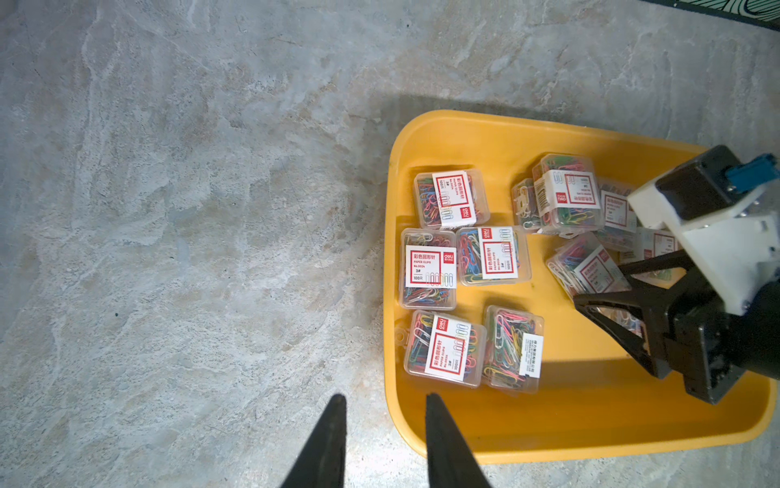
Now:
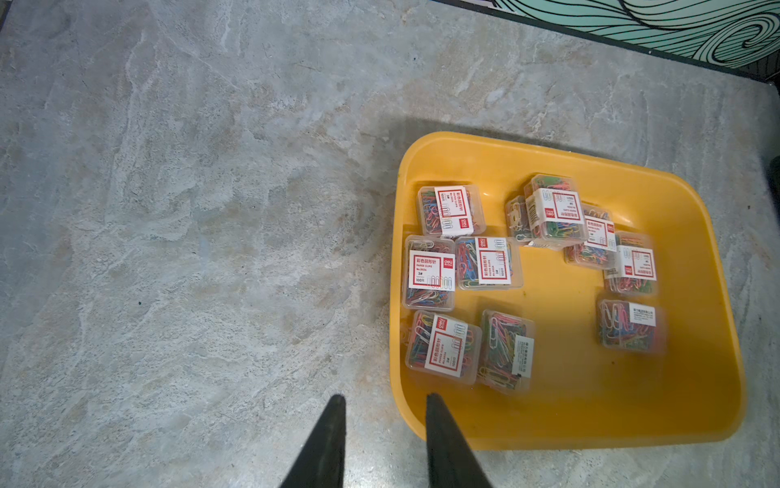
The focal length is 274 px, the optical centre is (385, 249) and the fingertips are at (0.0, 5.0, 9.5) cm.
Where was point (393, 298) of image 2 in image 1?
[387, 298]
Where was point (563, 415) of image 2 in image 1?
[575, 416]
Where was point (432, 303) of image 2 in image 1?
[432, 302]
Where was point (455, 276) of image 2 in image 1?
[456, 271]
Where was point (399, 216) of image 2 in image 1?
[392, 208]
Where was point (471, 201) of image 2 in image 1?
[473, 186]
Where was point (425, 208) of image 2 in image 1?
[423, 197]
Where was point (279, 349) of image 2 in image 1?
[269, 356]
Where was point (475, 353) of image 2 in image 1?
[480, 354]
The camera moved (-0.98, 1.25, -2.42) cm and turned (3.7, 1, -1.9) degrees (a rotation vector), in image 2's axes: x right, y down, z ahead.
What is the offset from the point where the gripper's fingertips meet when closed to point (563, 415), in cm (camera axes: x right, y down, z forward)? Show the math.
Match in image 1: (575, 416)
Lens distortion: small
With the camera's turn undone = (575, 416) rotated by (-3.7, -1, 1.9) degrees = (570, 446)
Parallax in y = 446 − 415 = 31 px
Pixels from centre = 446 − 249 = 197 px
Depth = (focal length × move down − pixels from centre × move ahead) / parallax = (274 × 1.25 − 197 × (-2.42)) / 31 = (342.5 − (-476.74)) / 31 = 819.24 / 31 = 26.4 cm
Right of the camera ≈ 17.3 cm
Down from the camera ≈ 15.0 cm
From the fingertips = (right, down, depth) − fingertips = (17.3, 15.0, 26.4) − (0.0, 5.0, 9.5) = (17.3, 10.0, 16.9) cm
Would the fingertips close on that exact spot? no
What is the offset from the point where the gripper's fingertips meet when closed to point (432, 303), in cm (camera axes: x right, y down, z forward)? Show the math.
Match in image 1: (432, 302)
Lens distortion: small
With the camera's turn undone = (432, 302) rotated by (-3.7, -1, 1.9) degrees = (426, 322)
Parallax in y = 322 − 303 = 19 px
Pixels from centre = 322 − 249 = 73 px
Depth = (focal length × move down − pixels from centre × move ahead) / parallax = (274 × 1.25 − 73 × (-2.42)) / 19 = (342.5 − (-176.66)) / 19 = 519.16 / 19 = 27.3 cm
Right of the camera ≈ 4.7 cm
Down from the camera ≈ 5.1 cm
From the fingertips = (right, down, depth) − fingertips = (4.7, 5.1, 27.3) − (0.0, 5.0, 9.5) = (4.7, 0.1, 17.8) cm
Would the fingertips close on that exact spot? no
